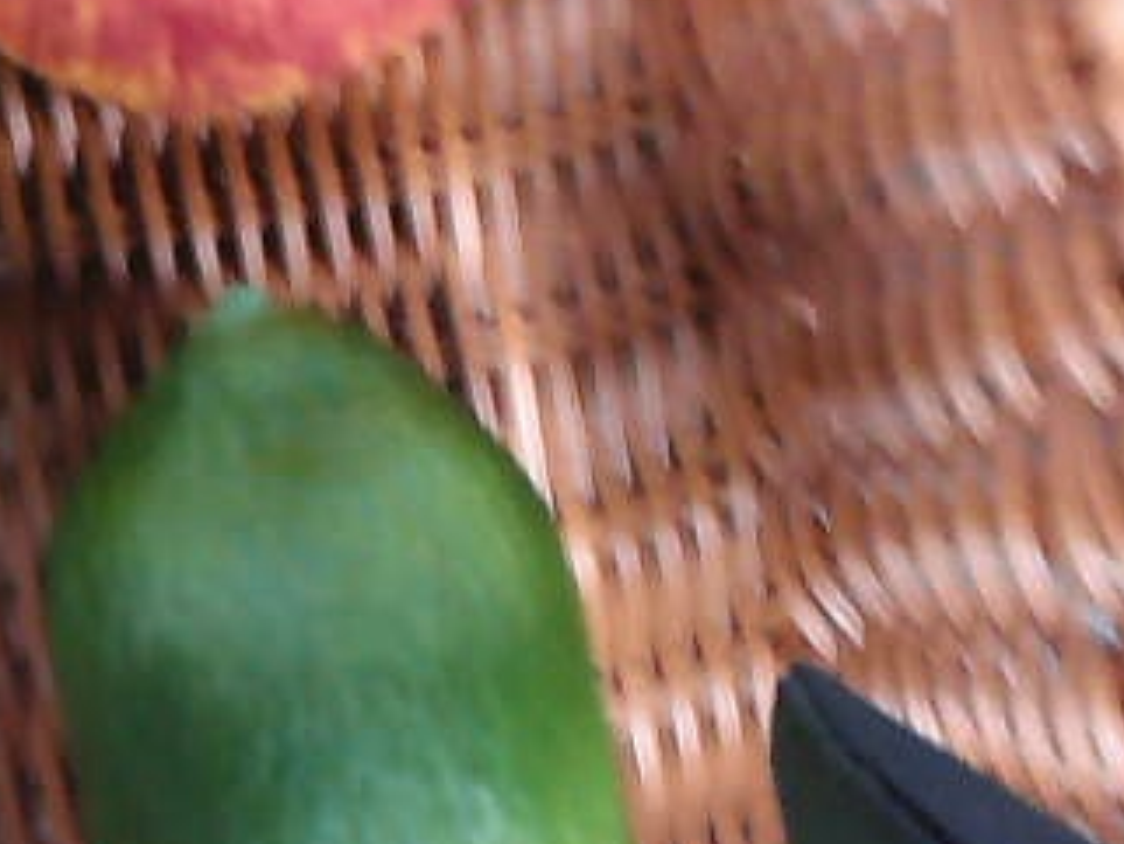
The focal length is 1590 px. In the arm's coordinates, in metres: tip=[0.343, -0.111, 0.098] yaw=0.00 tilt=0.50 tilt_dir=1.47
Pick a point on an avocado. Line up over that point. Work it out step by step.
Avocado: pixel (348, 761)
Spot straight below the gripper: (335, 707)
Error right in the picture ≈ 0.001 m
Error up in the picture ≈ -0.004 m
Picture right, in the arm's axes = (cos(yaw), sin(yaw)) = (cos(0.00), sin(0.00)) = (1.000, 0.000)
Picture up, in the arm's axes = (-sin(yaw), cos(yaw)) = (0.000, 1.000)
Move = error right × picture right + error up × picture up = 0.001 × (1.000, 0.000) + (-0.004) × (0.000, 1.000) = (0.001, -0.004) m
Goal = tip + move = (0.343, -0.111) + (0.001, -0.004) = (0.344, -0.115) m
Length of the move = √(0.001² + (-0.004)²) = 0.004 m
Already lined up (within 0.02 m)? 0.004 < 0.02, so yes
